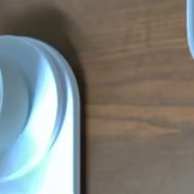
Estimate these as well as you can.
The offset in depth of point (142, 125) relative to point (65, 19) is -68 millimetres.
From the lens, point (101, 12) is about 413 millimetres away.
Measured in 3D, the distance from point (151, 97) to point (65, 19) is 134 millimetres.
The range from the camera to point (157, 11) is 378 millimetres.
